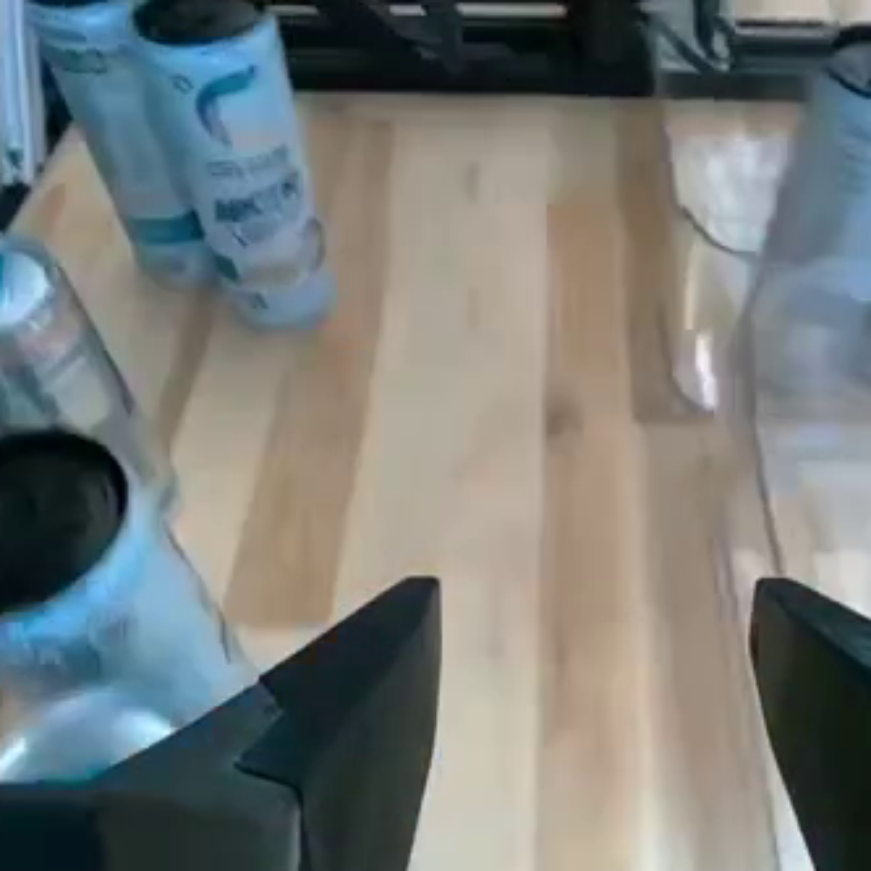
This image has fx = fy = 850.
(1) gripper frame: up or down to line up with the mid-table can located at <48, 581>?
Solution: Down.
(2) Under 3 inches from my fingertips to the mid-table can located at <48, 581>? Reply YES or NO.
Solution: NO.
